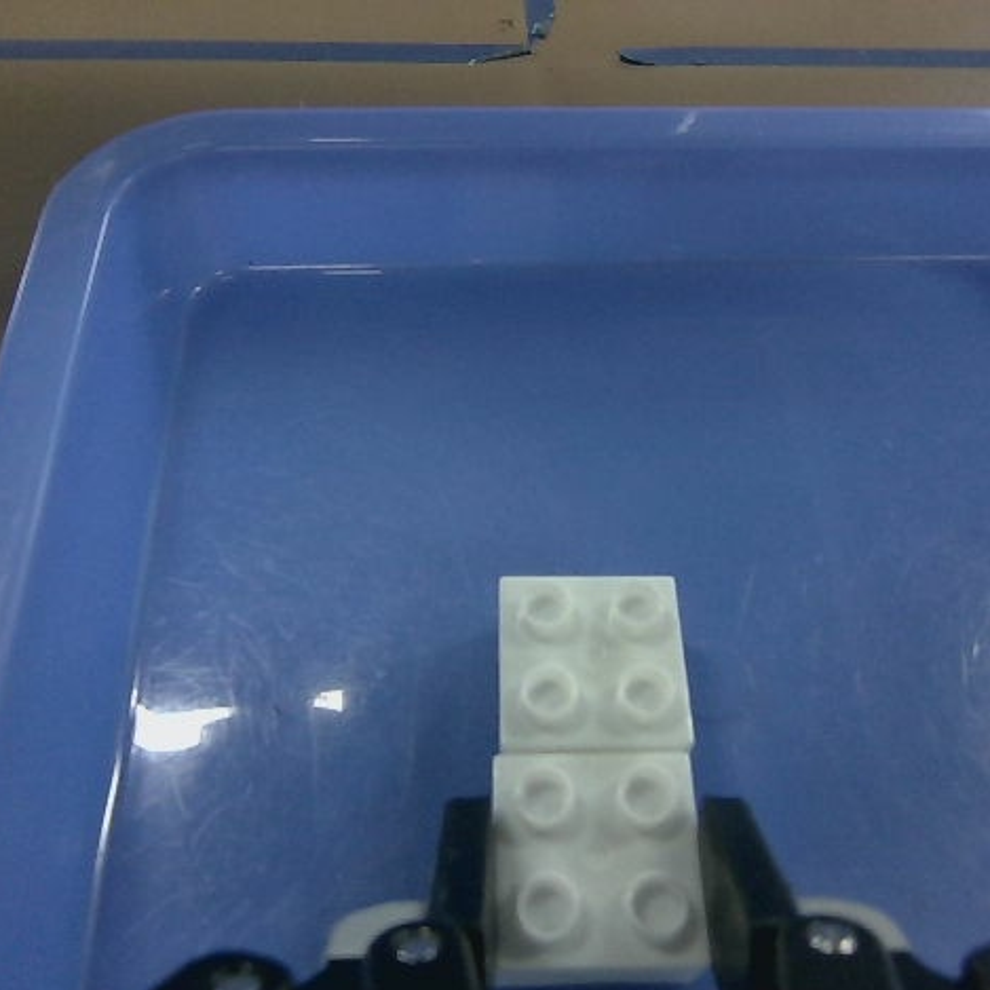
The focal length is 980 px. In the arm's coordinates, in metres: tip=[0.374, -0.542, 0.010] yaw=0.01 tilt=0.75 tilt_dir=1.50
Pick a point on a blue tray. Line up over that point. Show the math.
Blue tray: pixel (45, 549)
Where the gripper would land: (597, 862)
Offset right in the picture ≈ -0.096 m
Offset up in the picture ≈ 0.048 m
Picture right, in the arm's axes = (cos(yaw), sin(yaw)) = (cos(0.01), sin(0.01)) = (1.000, 0.010)
Picture up, in the arm's axes = (-sin(yaw), cos(yaw)) = (-0.010, 1.000)
Move = offset right × picture right + offset up × picture up = -0.096 × (1.000, 0.010) + 0.048 × (-0.010, 1.000) = (-0.096, 0.047) m
New position = tip + move = (0.374, -0.542) + (-0.096, 0.047) = (0.278, -0.495) m
Distance to move = √((-0.096)² + 0.047²) = 0.107 m
Already lined up (within 0.02 m)? 0.107 ≥ 0.02, so no
